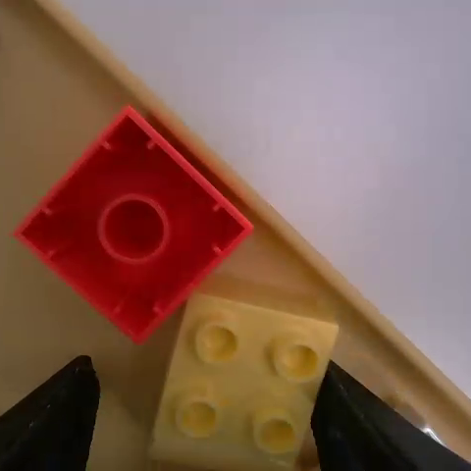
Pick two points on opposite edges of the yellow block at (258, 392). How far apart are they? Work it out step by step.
True size: about 3.0 cm
Endpoints: (169, 369), (313, 406)
Apparent size = sqrt((313 - 169)^2 + (406 - 369)^2) = 149 px
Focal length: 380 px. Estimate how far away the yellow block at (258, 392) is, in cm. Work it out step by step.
Distance from the camera = focal length * true size / apparent size = 380 * 3.0 / 149 = 7.7 cm
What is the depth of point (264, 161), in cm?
9.4
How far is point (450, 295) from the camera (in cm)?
10.2
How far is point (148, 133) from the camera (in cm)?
6.9
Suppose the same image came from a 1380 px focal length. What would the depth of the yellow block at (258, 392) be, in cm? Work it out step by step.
Distance from the camera = focal length * true size / apparent size = 1380 * 3.0 / 149 = 27.8 cm
